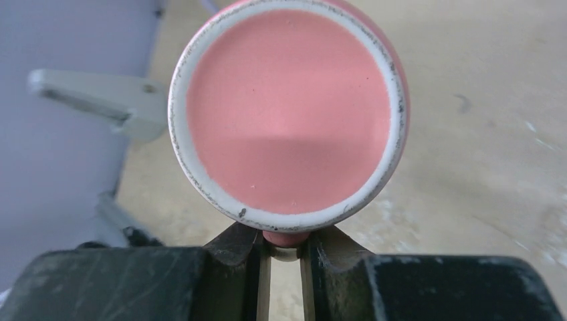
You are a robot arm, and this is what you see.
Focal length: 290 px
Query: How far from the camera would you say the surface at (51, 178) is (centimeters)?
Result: roughly 61.2 centimeters
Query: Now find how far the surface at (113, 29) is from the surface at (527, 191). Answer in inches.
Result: roughly 29.8 inches
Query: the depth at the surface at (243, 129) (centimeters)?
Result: roughly 7.4 centimeters
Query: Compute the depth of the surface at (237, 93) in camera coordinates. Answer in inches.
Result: roughly 2.9 inches
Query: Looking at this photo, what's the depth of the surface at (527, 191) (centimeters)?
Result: roughly 23.9 centimeters
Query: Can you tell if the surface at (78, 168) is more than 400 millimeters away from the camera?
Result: yes
